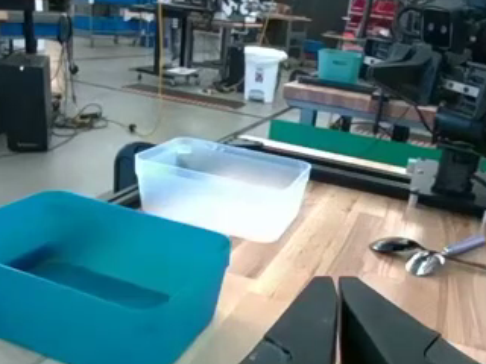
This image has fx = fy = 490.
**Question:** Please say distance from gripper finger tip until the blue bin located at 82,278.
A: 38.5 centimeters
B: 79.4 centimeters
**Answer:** A

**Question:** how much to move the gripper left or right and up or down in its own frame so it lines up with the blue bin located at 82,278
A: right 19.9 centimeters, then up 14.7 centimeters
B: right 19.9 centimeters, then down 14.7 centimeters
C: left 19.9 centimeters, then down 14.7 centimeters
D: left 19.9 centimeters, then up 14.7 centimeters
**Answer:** C

